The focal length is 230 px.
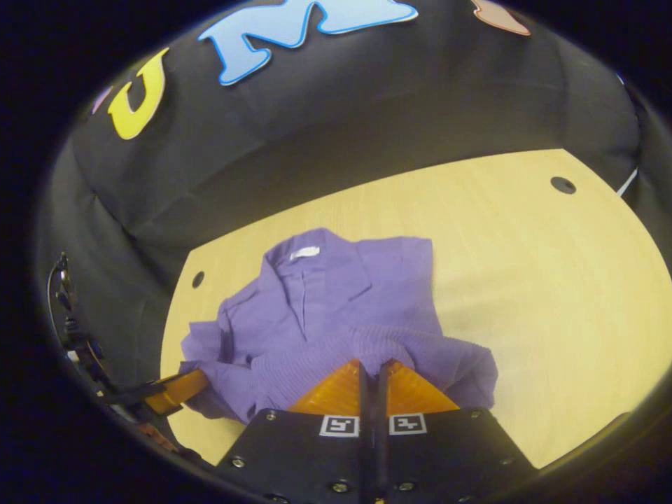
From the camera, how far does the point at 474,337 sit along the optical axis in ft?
0.65

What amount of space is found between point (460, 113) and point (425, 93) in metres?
0.08

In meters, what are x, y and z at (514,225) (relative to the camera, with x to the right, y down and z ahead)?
(0.265, -0.050, 0.256)

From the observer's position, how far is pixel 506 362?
15.9cm

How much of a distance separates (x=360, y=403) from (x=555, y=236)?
13.95 inches

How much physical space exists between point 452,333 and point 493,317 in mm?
55

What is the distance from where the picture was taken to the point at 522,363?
0.483ft

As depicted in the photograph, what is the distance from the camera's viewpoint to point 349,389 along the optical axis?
0.310 ft

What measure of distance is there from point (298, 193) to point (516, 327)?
19.25 inches

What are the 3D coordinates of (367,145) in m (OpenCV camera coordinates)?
(0.051, -0.229, 0.374)

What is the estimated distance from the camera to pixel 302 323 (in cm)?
30.4

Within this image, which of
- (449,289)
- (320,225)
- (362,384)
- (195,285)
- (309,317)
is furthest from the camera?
(195,285)

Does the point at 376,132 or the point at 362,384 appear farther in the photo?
the point at 376,132

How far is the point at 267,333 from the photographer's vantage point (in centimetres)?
31.2

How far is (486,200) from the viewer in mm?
305

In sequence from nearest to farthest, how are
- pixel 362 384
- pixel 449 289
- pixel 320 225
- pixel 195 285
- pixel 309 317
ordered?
pixel 362 384 → pixel 449 289 → pixel 309 317 → pixel 320 225 → pixel 195 285

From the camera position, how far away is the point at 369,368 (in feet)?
0.39

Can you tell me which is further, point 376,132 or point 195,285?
point 195,285

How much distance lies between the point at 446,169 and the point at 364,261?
0.29 meters

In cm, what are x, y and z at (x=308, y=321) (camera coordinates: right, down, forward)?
(-4.2, 11.2, 30.4)

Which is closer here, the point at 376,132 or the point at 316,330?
the point at 316,330

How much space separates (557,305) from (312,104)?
49.5 cm

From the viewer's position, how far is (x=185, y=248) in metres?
0.69
